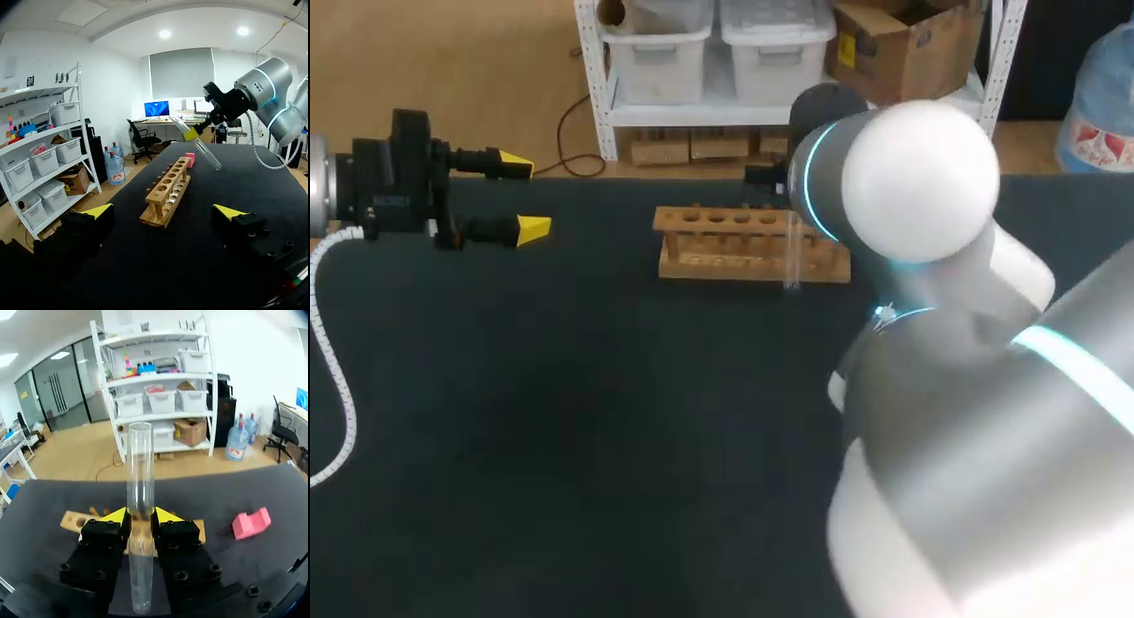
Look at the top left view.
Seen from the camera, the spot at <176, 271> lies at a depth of 6.6 inches.
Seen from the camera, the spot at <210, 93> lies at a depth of 11.1 inches.
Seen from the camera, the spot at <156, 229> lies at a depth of 10.8 inches.
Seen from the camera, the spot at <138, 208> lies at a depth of 13.8 inches.
